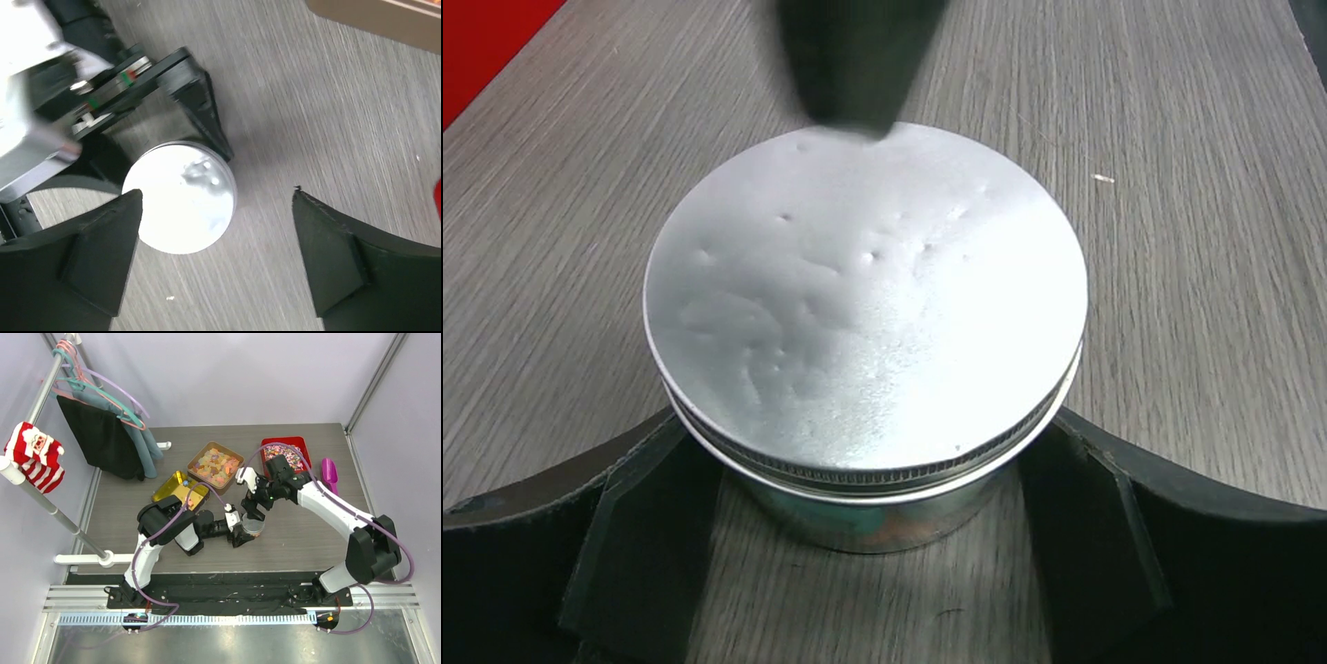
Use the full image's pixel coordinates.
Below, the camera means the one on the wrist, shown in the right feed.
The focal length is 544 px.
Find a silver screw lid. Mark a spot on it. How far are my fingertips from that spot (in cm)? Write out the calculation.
Where the fingertips would meet: pixel (874, 401), depth: about 14.9 cm
Silver screw lid: pixel (864, 290), depth: about 9.4 cm
Ahead = object depth - fingertip depth = 9.4 - 14.9 = -5.5 cm
Right of the fingertips: about 0.0 cm
Down from the fingertips: about -2.6 cm
Distance = sqrt(ahead^2 + right^2 + down^2) = sqrt((-5.5)^2 + 0.0^2 + (-2.6)^2) = 6.1 cm
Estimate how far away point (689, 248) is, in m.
0.100
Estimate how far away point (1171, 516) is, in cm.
7.2
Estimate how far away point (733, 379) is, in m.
0.087
